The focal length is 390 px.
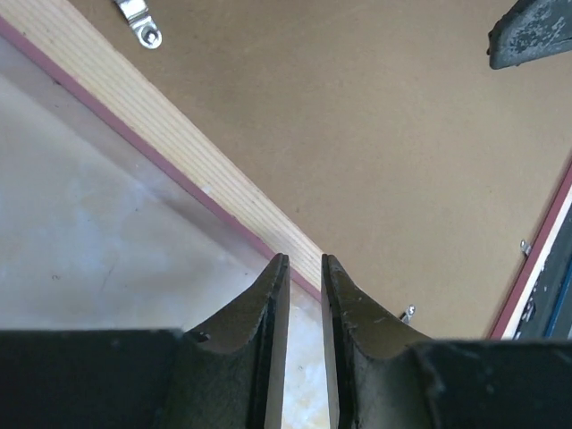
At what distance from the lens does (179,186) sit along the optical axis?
14.9 cm

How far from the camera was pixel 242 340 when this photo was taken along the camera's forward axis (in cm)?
7.2

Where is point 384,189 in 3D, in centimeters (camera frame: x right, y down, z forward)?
(5.5, -1.4, 21.1)

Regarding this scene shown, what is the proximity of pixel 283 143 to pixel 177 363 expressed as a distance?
0.144 metres

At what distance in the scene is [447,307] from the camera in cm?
25.9

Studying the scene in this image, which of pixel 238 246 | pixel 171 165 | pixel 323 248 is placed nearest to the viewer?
pixel 171 165

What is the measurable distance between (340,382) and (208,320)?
0.108 ft

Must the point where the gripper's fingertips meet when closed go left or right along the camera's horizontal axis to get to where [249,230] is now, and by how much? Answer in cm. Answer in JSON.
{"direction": "left", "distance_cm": 2.2}

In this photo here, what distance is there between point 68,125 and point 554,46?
0.144 meters

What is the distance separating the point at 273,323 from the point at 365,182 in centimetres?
13.2

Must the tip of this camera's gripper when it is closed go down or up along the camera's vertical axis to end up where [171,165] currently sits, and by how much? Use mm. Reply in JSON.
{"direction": "up", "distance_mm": 37}

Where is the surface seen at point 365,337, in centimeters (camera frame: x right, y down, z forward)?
(1.5, 2.4, 7.3)

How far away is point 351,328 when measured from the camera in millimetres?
78

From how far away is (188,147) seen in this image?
0.464ft

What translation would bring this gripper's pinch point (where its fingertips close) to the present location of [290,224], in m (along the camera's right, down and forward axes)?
(-0.005, -0.015, 0.025)

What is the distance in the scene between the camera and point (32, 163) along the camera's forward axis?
0.122 meters

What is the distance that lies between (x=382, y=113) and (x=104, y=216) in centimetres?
14.2

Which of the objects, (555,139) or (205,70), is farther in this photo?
(555,139)

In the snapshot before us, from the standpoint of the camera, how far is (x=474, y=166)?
25.8 centimetres

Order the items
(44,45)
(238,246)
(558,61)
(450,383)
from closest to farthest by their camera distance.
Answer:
(450,383), (44,45), (238,246), (558,61)

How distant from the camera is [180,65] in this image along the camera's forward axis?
0.141 metres

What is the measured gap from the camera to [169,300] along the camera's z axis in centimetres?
15.4

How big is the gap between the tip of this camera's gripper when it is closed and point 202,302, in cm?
4.7

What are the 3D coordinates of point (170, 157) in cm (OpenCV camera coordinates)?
(-4.1, -2.0, 13.8)

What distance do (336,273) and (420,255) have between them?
0.134 m

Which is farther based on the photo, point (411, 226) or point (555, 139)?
point (555, 139)

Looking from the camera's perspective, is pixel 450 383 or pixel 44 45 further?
pixel 44 45
